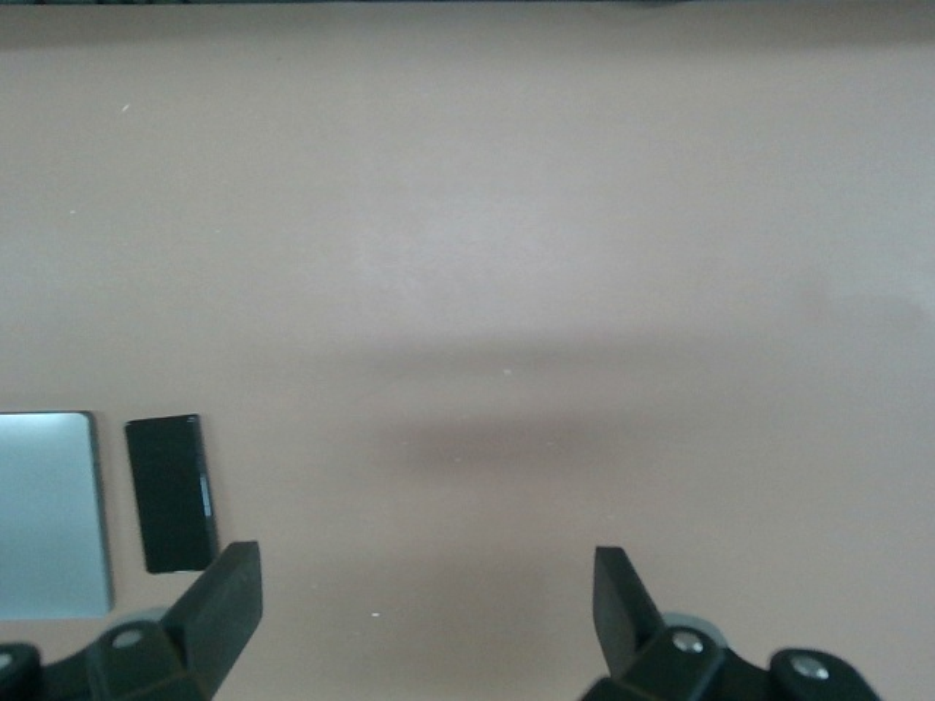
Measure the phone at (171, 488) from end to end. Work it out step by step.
Real size ≈ 15.8 cm
Edges: (161, 417), (184, 570)
Apparent size = √((184 − 161)² + (570 − 417)²) = 155 px
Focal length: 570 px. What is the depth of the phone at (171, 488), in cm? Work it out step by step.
Distance = focal length × real size ÷ apparent size = 570 × 15.8 ÷ 155 = 58.1 cm
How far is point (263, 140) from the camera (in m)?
0.526
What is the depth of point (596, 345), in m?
0.544
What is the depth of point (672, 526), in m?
0.562
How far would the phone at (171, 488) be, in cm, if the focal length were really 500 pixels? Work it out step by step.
Distance = focal length × real size ÷ apparent size = 500 × 15.8 ÷ 155 = 51.0 cm
